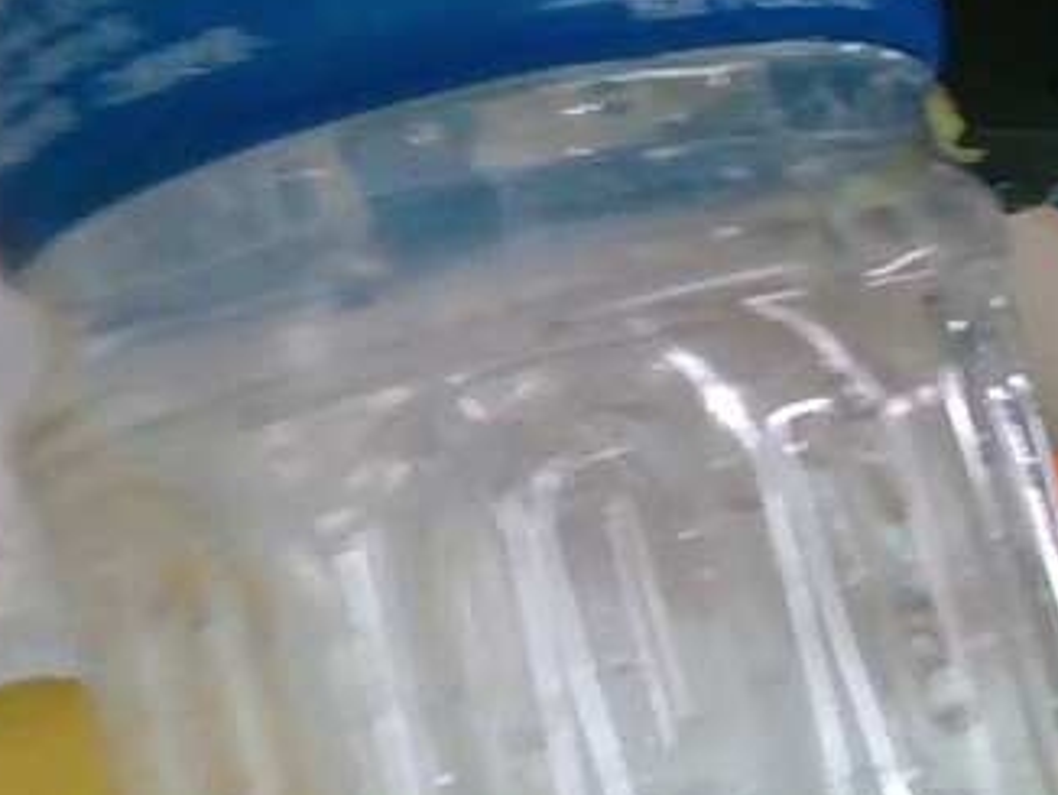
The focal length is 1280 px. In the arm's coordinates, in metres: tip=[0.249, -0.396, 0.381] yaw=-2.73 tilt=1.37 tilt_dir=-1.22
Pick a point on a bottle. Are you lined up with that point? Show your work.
Bottle: pixel (537, 462)
Spot straight below the gripper: (701, 742)
Gap right in the picture: about -0.017 m
Gap up in the picture: about -0.004 m
Picture right, in the arm's axes = (cos(yaw), sin(yaw)) = (cos(-2.73), sin(-2.73)) = (-0.916, -0.400)
Picture up, in the arm's axes = (-sin(yaw), cos(yaw)) = (0.400, -0.916)
Move = gap right * picture right + gap up * picture up = -0.017 * (-0.916, -0.400) + (-0.004) * (0.400, -0.916) = (0.014, 0.010) m
Target = tip + move = (0.249, -0.396) + (0.014, 0.010) = (0.263, -0.386) m
Length of the move = sqrt(0.014^2 + 0.010^2) = 0.017 m
Lined up (within 0.02 m)? 0.017 < 0.02, so yes
